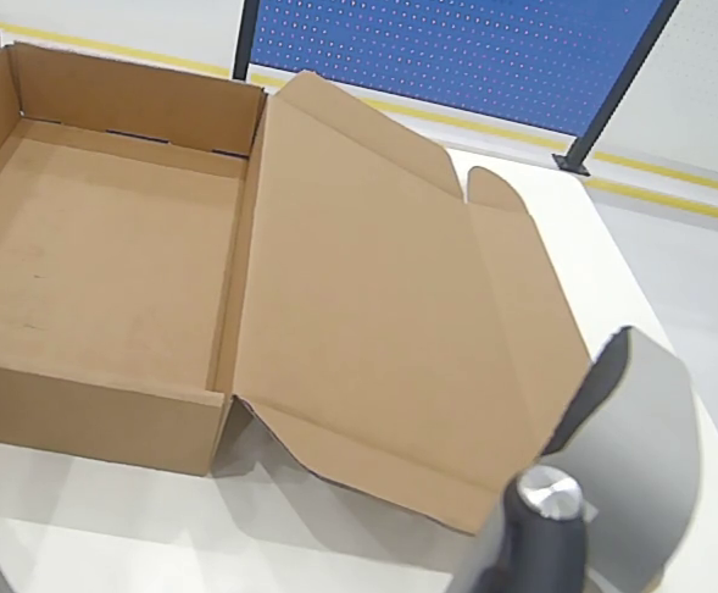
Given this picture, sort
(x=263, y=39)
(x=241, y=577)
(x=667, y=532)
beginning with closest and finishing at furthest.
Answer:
(x=667, y=532)
(x=241, y=577)
(x=263, y=39)

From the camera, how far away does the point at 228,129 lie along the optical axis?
0.496 metres

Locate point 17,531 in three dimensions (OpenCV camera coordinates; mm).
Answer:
(-157, 110, 240)

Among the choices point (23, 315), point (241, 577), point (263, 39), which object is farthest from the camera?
point (263, 39)

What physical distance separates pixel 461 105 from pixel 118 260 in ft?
7.868

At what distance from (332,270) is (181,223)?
0.458 feet

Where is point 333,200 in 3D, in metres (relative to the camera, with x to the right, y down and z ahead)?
(-0.017, -0.066, 0.418)

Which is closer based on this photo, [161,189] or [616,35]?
[161,189]

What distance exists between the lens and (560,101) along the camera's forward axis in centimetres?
258.7

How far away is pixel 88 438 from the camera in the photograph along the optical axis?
26.6 centimetres

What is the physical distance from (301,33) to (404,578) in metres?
2.366

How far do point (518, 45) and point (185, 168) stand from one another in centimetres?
224.1

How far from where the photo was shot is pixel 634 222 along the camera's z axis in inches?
96.37

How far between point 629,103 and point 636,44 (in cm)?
23.6

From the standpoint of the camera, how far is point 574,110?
2.612m

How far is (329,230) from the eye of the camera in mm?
388

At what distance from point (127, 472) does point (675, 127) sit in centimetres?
285.7

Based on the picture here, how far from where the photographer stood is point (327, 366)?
29.9 cm

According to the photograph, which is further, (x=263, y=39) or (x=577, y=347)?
(x=263, y=39)

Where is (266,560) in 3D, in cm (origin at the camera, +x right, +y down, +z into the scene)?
(-4.3, 12.8, 27.2)

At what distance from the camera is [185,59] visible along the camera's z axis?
2.370 meters

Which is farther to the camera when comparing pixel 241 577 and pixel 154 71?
pixel 154 71

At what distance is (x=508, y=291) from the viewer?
0.477 m
